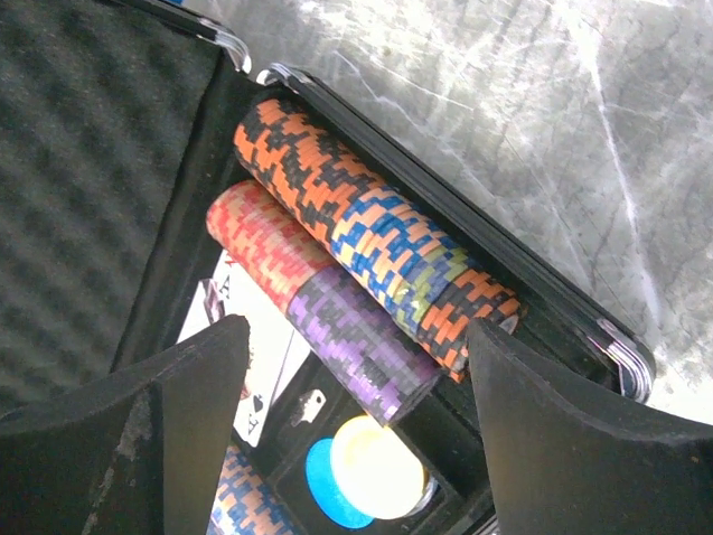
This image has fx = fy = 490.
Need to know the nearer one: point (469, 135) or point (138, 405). That would be point (138, 405).
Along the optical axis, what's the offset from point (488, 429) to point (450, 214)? Looks like 57 mm.
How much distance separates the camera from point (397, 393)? About 191 mm.
